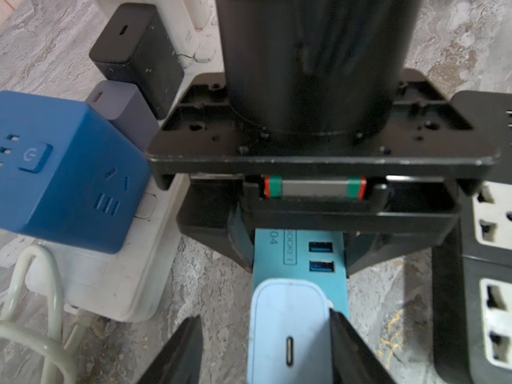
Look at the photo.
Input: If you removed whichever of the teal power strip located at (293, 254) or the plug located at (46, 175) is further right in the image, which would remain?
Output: the plug
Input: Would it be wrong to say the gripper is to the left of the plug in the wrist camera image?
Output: yes
